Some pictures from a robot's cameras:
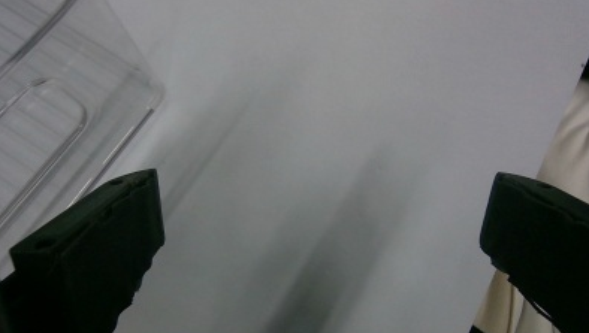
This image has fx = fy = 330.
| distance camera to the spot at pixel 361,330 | 151 millimeters |
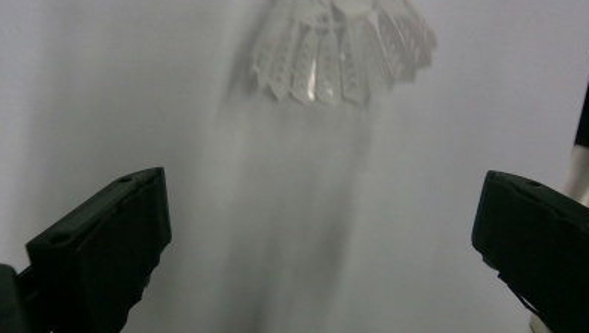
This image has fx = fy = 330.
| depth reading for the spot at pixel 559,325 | 68 millimeters |
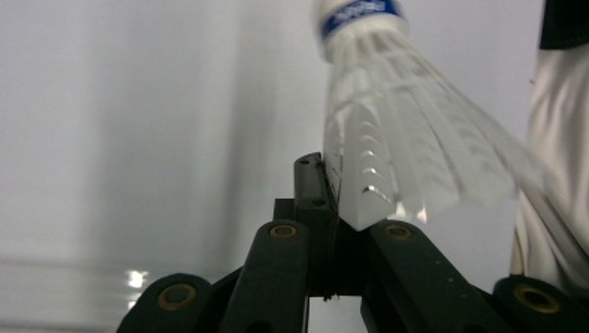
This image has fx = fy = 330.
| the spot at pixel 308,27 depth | 212 millimeters |
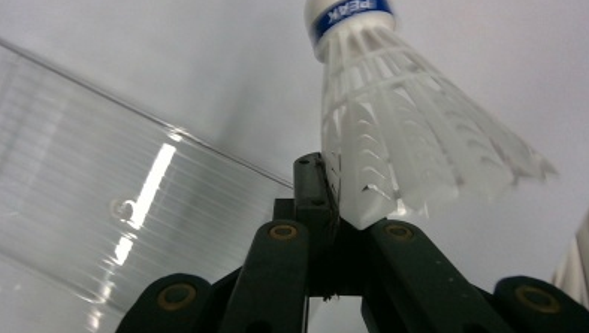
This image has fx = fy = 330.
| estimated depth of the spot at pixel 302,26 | 238 millimeters |
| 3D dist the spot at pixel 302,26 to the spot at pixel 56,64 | 183 millimeters |
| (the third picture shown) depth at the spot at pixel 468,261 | 229 millimeters |
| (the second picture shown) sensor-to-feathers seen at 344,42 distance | 148 millimeters |
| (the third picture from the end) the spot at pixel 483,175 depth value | 163 millimeters |
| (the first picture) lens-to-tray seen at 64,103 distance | 165 millimeters |
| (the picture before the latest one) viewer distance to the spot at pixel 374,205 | 80 millimeters |
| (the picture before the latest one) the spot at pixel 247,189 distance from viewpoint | 214 millimeters |
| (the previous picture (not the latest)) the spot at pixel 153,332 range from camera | 50 millimeters |
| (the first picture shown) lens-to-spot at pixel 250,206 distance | 160 millimeters |
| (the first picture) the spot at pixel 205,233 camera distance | 156 millimeters |
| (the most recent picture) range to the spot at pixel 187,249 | 240 millimeters |
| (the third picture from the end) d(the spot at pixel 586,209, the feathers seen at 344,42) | 110 millimeters |
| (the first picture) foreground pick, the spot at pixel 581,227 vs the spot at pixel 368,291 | the spot at pixel 581,227 |
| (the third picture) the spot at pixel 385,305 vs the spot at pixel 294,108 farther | the spot at pixel 294,108 |
